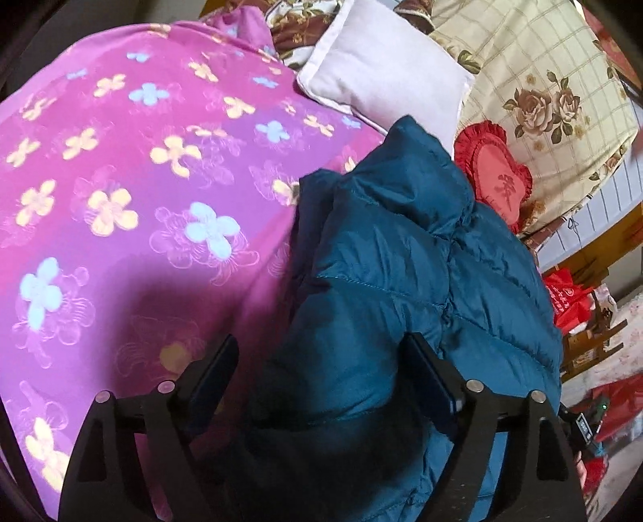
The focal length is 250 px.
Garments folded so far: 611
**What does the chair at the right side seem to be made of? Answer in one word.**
Wood

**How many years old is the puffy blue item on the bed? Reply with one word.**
Unknown

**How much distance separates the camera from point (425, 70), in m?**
0.360

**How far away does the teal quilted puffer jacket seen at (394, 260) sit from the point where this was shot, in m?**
0.117

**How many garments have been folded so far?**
611 garments

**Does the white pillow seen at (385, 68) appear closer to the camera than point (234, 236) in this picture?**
No

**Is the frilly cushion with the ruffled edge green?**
No, the frilly cushion is red.

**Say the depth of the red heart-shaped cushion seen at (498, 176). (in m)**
0.627

